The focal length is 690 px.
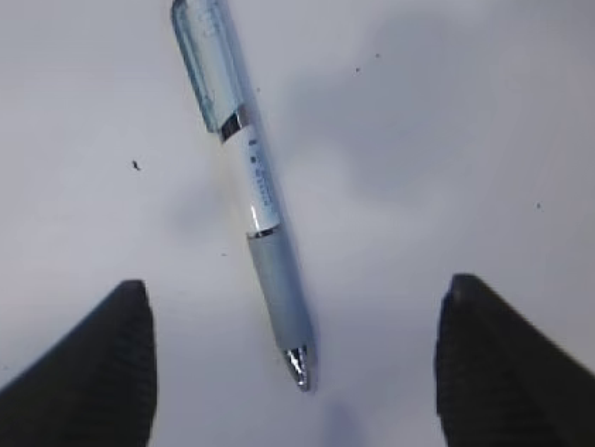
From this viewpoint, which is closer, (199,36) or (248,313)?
(199,36)

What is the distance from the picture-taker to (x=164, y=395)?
0.244 meters

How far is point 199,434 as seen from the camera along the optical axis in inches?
9.73

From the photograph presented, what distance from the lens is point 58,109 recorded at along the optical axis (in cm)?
22.7

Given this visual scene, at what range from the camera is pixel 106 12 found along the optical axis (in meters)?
0.222

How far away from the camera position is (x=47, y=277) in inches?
9.32

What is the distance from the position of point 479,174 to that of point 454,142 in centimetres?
1.4

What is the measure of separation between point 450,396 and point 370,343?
0.129 m

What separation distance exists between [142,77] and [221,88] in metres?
0.027

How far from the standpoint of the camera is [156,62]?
0.225m

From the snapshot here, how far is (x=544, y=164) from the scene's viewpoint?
23.4 cm

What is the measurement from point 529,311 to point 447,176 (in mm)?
55

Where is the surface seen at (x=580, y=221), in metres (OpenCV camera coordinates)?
(0.096, -0.001, 0.237)

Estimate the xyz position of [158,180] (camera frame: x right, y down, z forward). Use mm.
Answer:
(-46, -14, 232)

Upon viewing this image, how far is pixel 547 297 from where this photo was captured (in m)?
0.242

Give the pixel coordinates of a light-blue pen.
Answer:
(239, 144)
